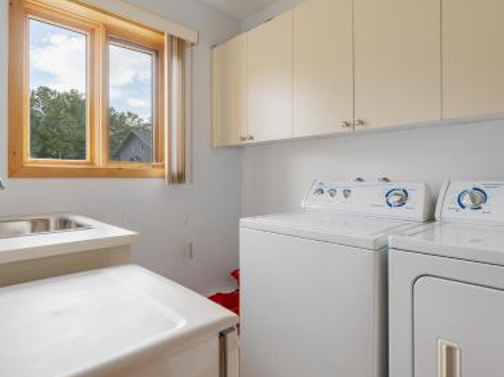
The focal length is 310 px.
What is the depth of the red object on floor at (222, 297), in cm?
235.0
